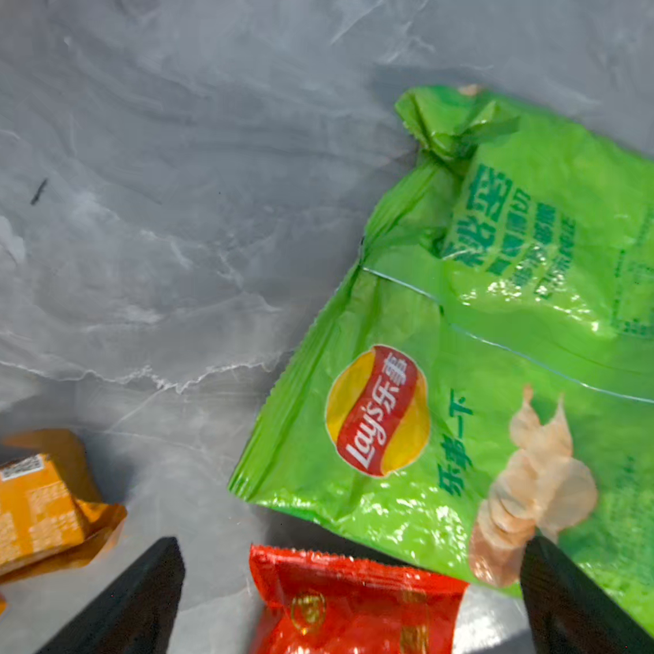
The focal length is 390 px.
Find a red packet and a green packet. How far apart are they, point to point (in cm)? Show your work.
Red packet: pixel (358, 621), depth ≈ 13.8 cm
Green packet: pixel (555, 265), depth ≈ 14.9 cm
Difference across the image ≈ 14.2 cm
Depth difference = 14.9 − 13.8 = 1.1 cm
Total distance = √(difference across the image² + depth difference²) = √(14.2² + 1.1²) = 14.2 cm
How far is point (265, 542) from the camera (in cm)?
15.3
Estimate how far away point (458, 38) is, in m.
0.166
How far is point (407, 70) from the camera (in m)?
0.163
